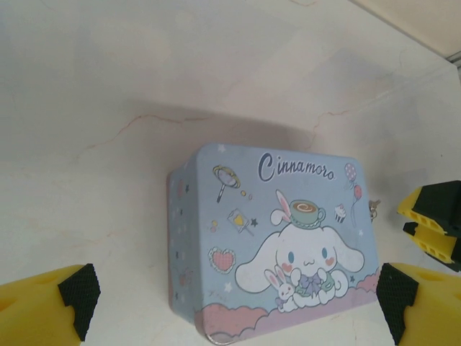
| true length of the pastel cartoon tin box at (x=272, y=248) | 18.3 centimeters. |
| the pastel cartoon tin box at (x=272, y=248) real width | 12.8 centimeters. |
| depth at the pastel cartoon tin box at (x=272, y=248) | 20.2 centimeters. |
